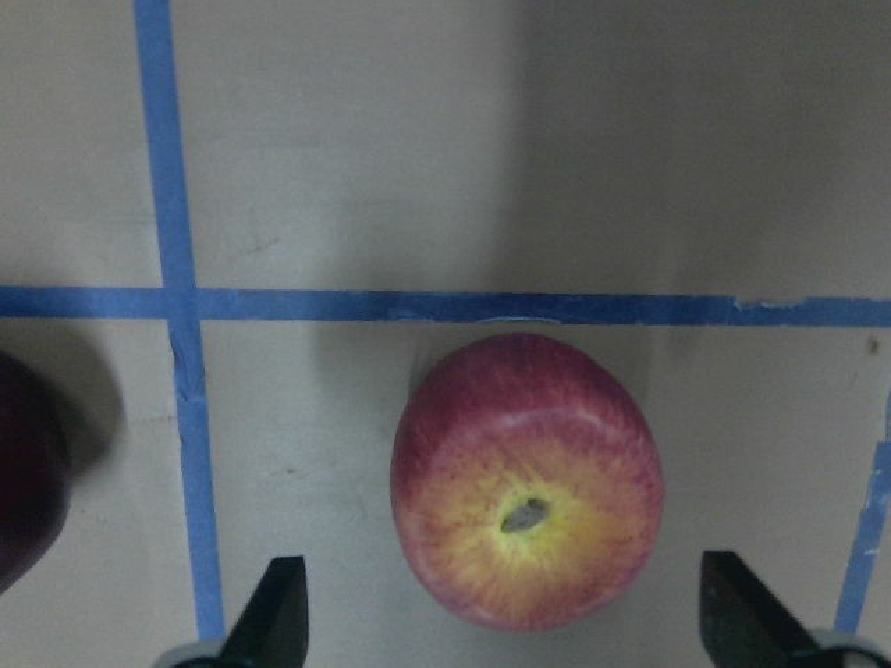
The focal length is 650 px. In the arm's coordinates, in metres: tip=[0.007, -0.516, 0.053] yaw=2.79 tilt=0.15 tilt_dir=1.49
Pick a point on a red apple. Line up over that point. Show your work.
Red apple: at (526, 490)
Going straight down, the gripper lands at: (499, 567)
Offset right in the picture: about 0.006 m
Offset up in the picture: about 0.020 m
Picture right, in the arm's axes = (cos(yaw), sin(yaw)) = (cos(2.79), sin(2.79)) = (-0.939, 0.344)
Picture up, in the arm's axes = (-sin(yaw), cos(yaw)) = (-0.344, -0.939)
Move = offset right * picture right + offset up * picture up = 0.006 * (-0.939, 0.344) + 0.020 * (-0.344, -0.939) = (-0.013, -0.017) m
Goal = tip + move = (0.007, -0.516) + (-0.013, -0.017) = (-0.006, -0.533) m
Length of the move = sqrt((-0.013)^2 + (-0.017)^2) = 0.021 m
Already lined up (within 0.02 m)? 0.021 >= 0.02, so no
